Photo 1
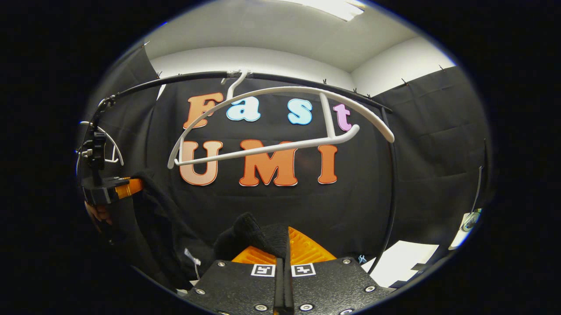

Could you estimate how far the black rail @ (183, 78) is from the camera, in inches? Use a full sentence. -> The distance from the camera to the black rail @ (183, 78) is 7.2 inches.
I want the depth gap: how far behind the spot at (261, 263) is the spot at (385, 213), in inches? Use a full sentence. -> From the camera, the spot at (385, 213) is more distant than the spot at (261, 263) by 35.1 inches.
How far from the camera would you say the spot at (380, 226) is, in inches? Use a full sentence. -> The estimated depth of the spot at (380, 226) from the camera is 38.2 inches.
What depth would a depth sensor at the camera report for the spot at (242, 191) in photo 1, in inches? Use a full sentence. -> The distance between the lens and the spot at (242, 191) in photo 1 is 33.0 inches.
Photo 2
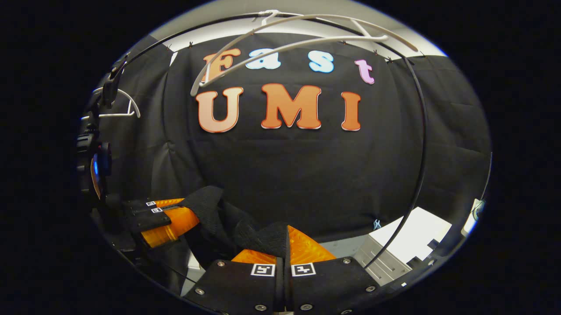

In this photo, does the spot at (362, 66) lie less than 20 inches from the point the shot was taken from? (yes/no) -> no
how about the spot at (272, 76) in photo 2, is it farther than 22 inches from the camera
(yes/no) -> yes
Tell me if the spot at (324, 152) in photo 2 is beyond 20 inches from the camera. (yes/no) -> yes
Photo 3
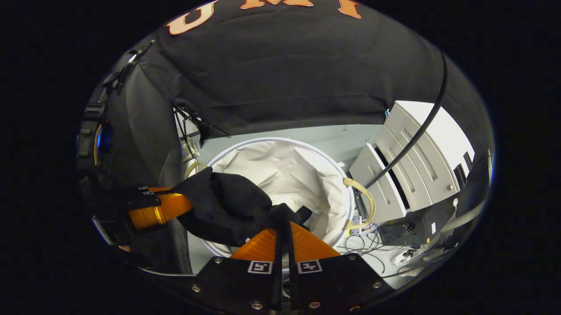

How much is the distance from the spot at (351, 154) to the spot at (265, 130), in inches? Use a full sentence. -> The distance separating the spot at (351, 154) and the spot at (265, 130) is roughly 26.5 inches.
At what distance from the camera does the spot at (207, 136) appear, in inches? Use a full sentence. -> The spot at (207, 136) has a depth from the camera of 41.1 inches.
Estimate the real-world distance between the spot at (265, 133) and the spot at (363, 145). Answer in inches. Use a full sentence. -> A straight line from the spot at (265, 133) to the spot at (363, 145) would be 31.0 inches long.
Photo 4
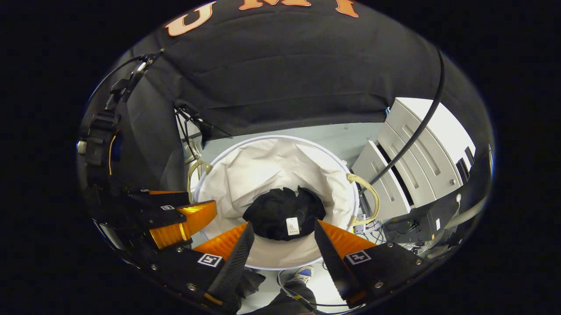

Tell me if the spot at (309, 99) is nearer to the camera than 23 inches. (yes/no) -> no
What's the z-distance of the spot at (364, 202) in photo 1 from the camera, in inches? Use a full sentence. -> From the lens, the spot at (364, 202) in photo 1 is about 40.9 inches away.
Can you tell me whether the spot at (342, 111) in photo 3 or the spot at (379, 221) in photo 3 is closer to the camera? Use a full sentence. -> Looking at the spot at (342, 111) in photo 3 and the spot at (379, 221) in photo 3, the camera sits closer to the spot at (379, 221) in photo 3.
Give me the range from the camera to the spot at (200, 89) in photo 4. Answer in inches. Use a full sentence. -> Looking through the camera, the spot at (200, 89) in photo 4 is about 26.3 inches away.
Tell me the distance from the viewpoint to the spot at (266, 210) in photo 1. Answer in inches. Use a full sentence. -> The depth of the spot at (266, 210) in photo 1 is 33.6 inches.
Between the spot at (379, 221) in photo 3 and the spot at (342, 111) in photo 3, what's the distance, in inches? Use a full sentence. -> The spot at (379, 221) in photo 3 and the spot at (342, 111) in photo 3 are 37.9 inches apart.
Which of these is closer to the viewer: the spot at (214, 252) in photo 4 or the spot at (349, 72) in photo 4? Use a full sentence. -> Comparing the spot at (214, 252) in photo 4 and the spot at (349, 72) in photo 4, the smaller distance from the camera belongs to the spot at (214, 252) in photo 4.
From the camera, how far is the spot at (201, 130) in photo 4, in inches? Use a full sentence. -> The camera's distance to the spot at (201, 130) in photo 4 comes out to 38.2 inches.
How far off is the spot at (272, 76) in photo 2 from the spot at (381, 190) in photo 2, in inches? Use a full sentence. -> The distance from the spot at (381, 190) in photo 2 to the spot at (272, 76) in photo 2 is 54.6 inches.
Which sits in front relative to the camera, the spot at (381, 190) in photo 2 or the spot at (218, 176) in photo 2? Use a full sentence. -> Of the two, the spot at (381, 190) in photo 2 and the spot at (218, 176) in photo 2, the one nearest the camera is the spot at (218, 176) in photo 2.
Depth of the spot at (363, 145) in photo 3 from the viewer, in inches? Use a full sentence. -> Looking through the camera, the spot at (363, 145) in photo 3 is about 38.4 inches away.
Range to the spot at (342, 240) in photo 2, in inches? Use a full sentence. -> The spot at (342, 240) in photo 2 sits 43.9 inches from the camera.
